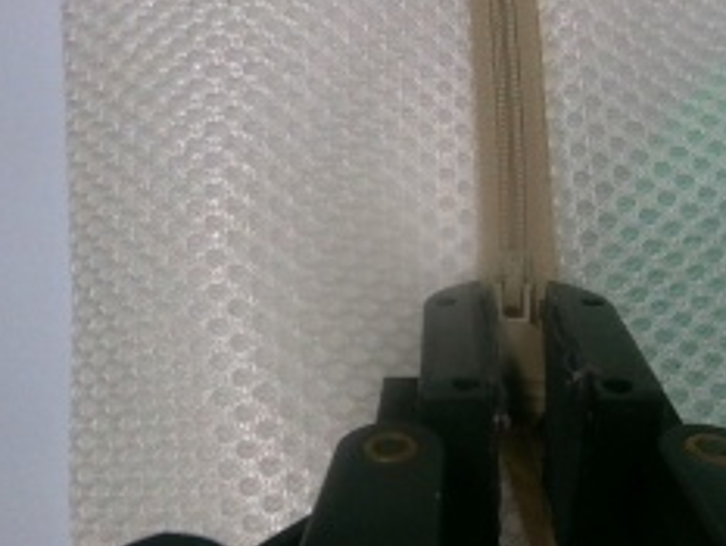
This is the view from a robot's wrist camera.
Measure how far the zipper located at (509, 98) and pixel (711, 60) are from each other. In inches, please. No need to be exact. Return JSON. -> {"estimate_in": 2}
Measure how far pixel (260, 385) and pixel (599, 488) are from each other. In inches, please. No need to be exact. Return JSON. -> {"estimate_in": 3}
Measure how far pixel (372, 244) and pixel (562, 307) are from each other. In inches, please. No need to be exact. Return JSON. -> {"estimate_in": 2}
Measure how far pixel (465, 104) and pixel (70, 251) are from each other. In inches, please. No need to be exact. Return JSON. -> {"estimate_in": 3}
